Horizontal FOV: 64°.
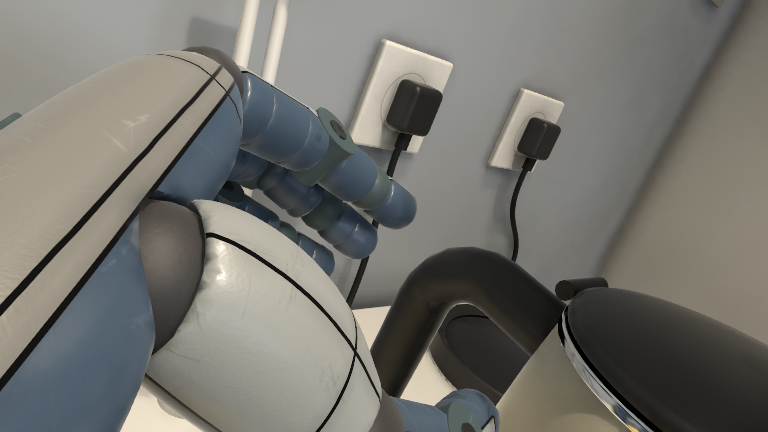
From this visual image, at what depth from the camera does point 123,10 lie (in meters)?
0.34

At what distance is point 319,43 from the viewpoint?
428 mm

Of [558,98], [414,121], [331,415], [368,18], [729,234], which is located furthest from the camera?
[729,234]

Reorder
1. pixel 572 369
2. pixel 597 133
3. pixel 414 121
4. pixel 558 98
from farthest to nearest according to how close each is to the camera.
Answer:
pixel 597 133
pixel 558 98
pixel 414 121
pixel 572 369

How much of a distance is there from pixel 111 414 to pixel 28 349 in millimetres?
13

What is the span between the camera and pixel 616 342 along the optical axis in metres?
0.17

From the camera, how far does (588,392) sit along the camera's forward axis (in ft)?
0.54

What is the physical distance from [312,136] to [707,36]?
85.1cm

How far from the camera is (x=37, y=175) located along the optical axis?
0.235ft

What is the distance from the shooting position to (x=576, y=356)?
172 millimetres

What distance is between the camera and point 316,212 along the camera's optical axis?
18.8cm

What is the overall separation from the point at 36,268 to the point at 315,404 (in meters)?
0.04

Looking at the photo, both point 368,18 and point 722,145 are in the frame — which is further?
point 722,145

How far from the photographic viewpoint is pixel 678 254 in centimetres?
90.7

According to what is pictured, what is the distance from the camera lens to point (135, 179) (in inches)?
3.21

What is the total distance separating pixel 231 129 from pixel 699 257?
920mm

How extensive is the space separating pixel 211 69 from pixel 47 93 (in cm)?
26.4

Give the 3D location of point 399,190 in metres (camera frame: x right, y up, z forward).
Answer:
(0.005, 0.008, 0.187)

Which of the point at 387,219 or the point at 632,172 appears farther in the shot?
the point at 632,172

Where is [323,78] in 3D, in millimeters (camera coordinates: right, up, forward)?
(-44, 100, 445)

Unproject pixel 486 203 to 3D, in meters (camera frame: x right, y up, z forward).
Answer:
(0.113, 0.014, 0.672)

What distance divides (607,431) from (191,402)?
11.4 cm

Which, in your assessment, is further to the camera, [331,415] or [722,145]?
[722,145]
